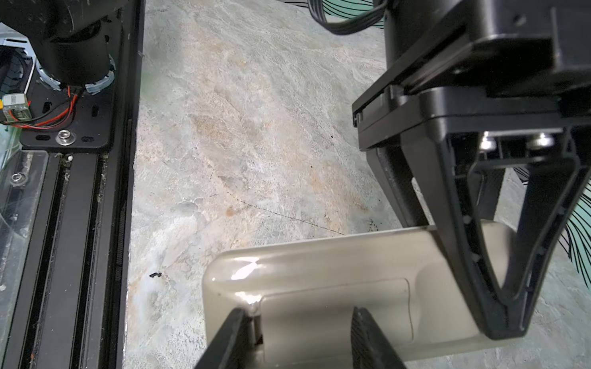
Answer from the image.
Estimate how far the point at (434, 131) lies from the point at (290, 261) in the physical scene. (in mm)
65 millimeters.
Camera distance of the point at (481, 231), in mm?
93 millimeters.
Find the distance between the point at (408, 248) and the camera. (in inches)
4.1 inches.
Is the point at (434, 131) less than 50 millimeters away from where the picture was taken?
No.
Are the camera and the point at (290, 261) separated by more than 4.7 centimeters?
Yes.
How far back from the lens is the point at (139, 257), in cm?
25.5 centimeters.
